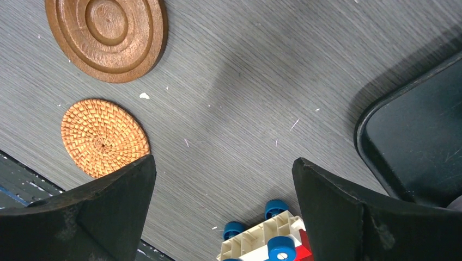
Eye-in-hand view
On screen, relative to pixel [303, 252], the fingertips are higher.
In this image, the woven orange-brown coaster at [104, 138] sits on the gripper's left.
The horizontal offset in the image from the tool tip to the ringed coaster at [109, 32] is 10.4 centimetres left.
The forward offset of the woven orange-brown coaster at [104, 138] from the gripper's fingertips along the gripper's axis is 8.4 centimetres.
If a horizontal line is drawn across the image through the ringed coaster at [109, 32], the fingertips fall below it.
